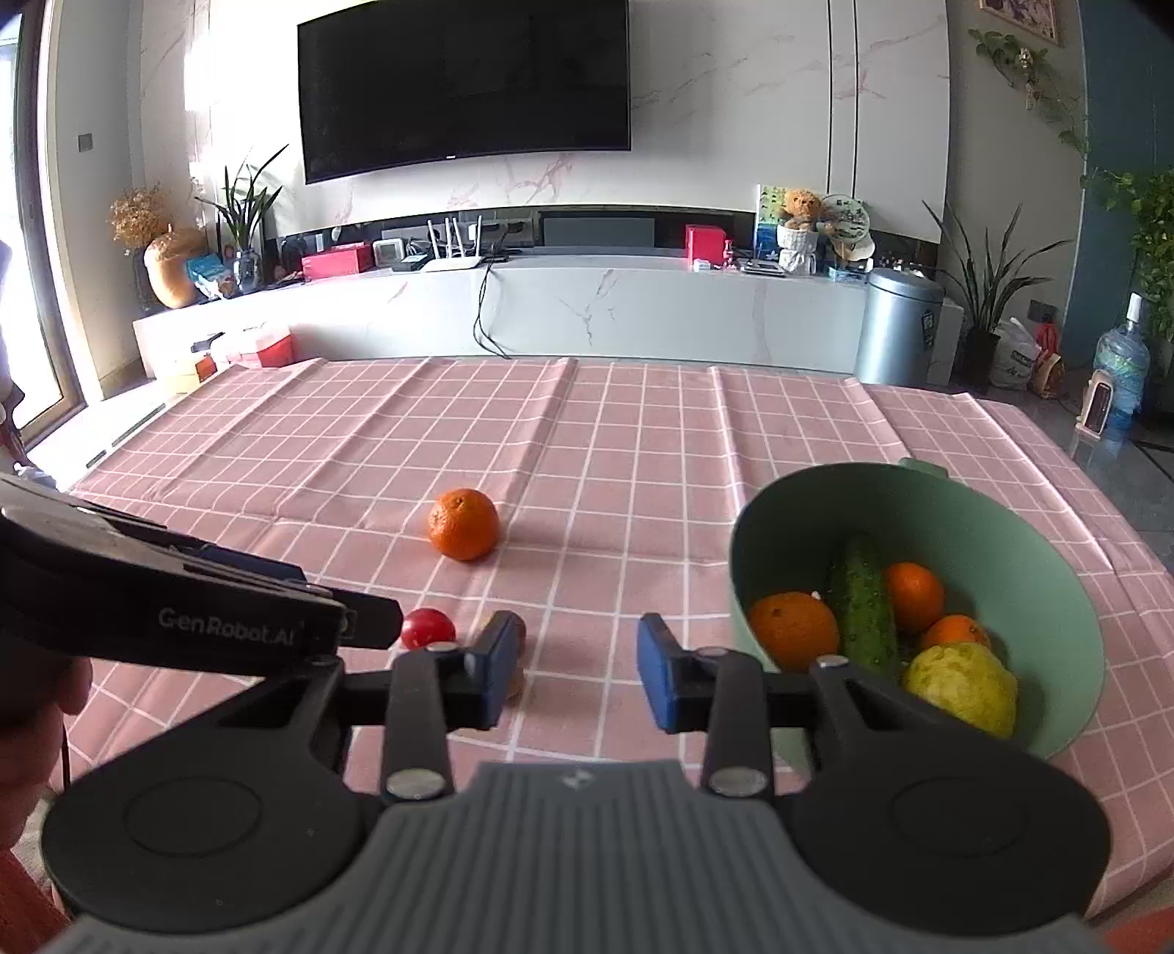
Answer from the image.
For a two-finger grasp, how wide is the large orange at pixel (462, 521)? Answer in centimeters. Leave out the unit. 4.5
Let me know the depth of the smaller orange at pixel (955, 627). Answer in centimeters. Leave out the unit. 23.3
